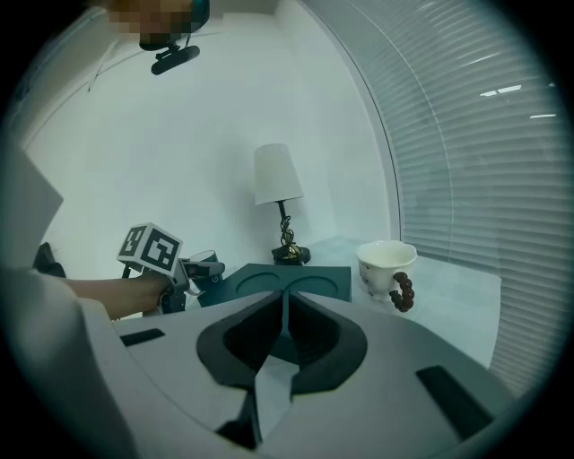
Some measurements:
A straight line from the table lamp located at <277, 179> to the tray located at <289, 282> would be 0.272 metres long.
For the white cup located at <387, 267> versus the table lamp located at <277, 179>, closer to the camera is the white cup.
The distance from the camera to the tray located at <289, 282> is 0.212 metres.
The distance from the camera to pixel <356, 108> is 0.339 metres.
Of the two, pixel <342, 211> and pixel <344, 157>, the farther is pixel <342, 211>.
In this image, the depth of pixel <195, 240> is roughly 0.437 metres.
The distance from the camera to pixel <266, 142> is 0.483 metres.
